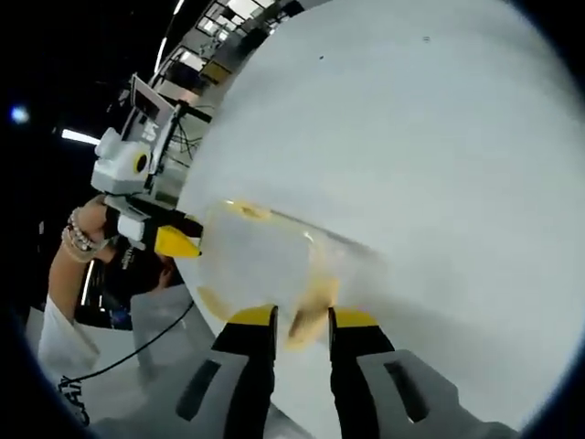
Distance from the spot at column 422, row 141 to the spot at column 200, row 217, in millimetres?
465 millimetres
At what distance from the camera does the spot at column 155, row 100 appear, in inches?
18.2 inches
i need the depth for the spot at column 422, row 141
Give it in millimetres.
154 millimetres
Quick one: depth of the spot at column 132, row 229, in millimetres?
144 millimetres
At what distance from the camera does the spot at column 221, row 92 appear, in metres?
3.509 metres
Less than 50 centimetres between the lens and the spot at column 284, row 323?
yes
